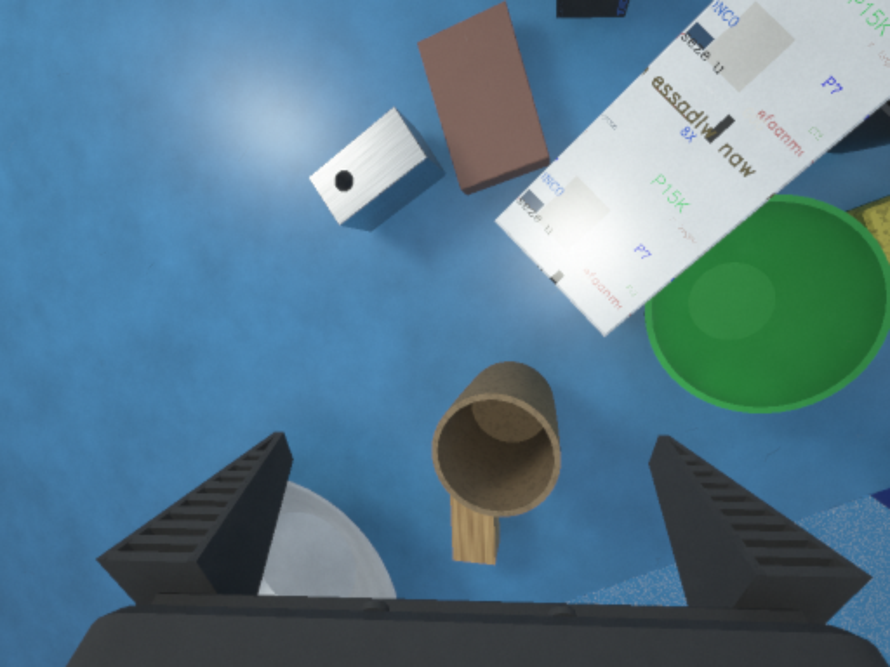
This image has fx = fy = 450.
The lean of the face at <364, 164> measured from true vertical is 90 deg.
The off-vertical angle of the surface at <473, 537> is 90 deg.
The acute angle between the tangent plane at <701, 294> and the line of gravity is 89 deg.
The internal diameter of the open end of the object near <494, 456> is 6.5 centimeters.
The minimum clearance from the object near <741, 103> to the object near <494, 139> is 3.1 centimeters.
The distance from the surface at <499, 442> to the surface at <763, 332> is 19.6 centimeters.
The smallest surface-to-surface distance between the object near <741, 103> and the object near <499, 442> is 5.8 centimeters.
